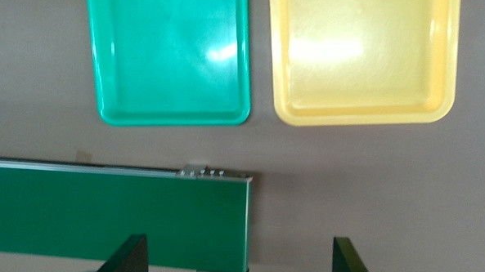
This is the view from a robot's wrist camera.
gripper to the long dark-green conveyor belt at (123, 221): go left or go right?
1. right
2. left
2
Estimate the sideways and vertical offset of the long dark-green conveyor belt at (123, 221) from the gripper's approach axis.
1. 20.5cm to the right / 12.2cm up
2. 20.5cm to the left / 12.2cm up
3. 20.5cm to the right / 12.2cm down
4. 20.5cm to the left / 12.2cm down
4
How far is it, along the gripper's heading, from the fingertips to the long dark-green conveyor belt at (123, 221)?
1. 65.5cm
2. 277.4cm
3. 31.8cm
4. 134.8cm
3
